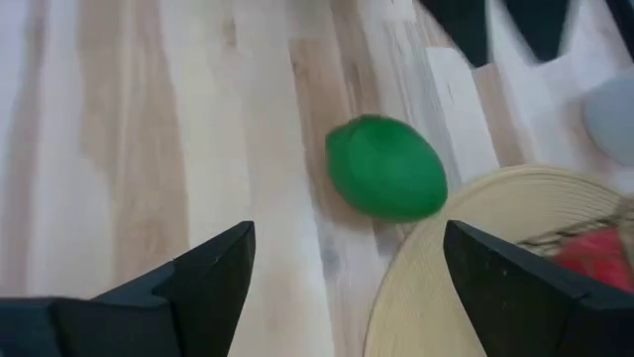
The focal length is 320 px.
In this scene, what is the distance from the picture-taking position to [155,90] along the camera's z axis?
239 mm

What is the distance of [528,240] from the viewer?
273 millimetres

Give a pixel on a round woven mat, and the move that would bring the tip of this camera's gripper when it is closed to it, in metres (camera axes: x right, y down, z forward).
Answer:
[421, 293], offset (0.066, 0.066, 0.130)

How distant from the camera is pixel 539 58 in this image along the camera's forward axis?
145mm

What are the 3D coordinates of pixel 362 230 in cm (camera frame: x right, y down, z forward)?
(3.3, 3.9, 24.6)

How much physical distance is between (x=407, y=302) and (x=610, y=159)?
26.8 cm

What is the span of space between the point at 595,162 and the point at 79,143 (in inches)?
17.75

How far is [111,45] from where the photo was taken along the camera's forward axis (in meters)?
0.242

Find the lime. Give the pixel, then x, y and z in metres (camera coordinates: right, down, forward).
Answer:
[386,169], at (0.043, -0.007, 0.203)

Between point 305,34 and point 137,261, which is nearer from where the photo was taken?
point 137,261

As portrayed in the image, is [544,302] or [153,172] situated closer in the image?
[544,302]

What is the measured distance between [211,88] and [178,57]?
37mm

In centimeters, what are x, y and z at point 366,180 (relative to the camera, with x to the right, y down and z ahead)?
(3.0, 0.1, 20.6)

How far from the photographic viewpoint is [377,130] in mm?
216

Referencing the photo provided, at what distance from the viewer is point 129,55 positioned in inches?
9.55

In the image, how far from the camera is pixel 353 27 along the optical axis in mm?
296

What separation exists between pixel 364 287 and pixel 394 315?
3.0 centimetres

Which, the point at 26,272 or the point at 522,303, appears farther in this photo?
the point at 26,272

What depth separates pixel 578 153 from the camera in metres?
0.315
